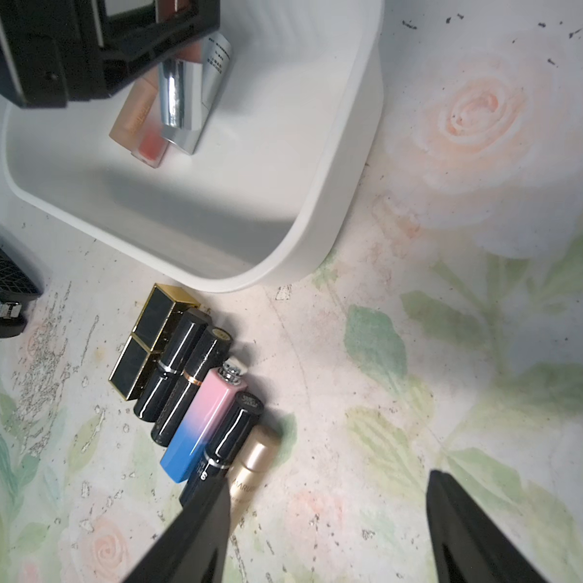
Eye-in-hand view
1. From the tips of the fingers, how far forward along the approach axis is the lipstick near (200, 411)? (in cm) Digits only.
8.9
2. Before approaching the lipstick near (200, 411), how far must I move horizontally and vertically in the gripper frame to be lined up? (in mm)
left by 74, then down by 58
